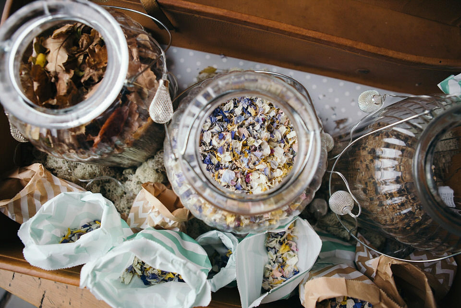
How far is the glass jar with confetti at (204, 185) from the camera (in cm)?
31.9
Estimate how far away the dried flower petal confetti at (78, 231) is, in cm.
37.2
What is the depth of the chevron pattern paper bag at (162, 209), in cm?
37.8
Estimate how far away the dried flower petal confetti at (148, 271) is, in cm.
36.5
